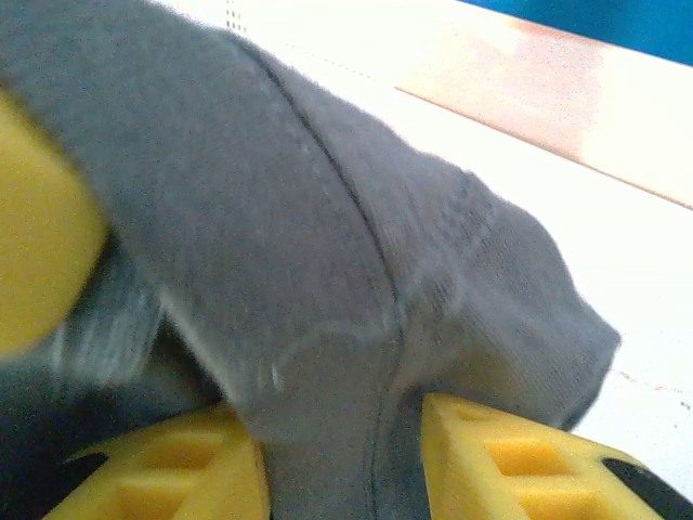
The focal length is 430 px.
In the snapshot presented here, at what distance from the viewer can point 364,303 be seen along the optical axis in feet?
0.227

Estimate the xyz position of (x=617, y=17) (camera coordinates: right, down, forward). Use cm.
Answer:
(24.7, -21.9, 38.1)

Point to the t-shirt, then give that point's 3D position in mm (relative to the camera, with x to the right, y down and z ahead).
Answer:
[283, 216], at (-9, -6, 61)

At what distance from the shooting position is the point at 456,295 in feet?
0.262

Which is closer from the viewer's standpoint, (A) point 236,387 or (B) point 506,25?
(A) point 236,387

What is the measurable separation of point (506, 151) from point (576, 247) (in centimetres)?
15.0

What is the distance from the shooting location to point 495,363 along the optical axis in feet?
0.282

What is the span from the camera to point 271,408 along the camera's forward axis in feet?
0.224

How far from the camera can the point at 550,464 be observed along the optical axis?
0.067m

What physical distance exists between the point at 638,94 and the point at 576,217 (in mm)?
128

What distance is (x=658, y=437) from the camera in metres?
0.300

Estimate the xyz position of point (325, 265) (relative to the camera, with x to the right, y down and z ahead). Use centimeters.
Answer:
(-0.3, 0.1, 6.5)

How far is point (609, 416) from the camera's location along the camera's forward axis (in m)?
0.309

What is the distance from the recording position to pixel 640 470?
6.1 cm

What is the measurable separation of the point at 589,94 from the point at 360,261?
476 millimetres

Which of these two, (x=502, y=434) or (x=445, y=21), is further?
(x=445, y=21)

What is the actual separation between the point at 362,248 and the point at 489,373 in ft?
0.136

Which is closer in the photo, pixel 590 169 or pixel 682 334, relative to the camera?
pixel 682 334
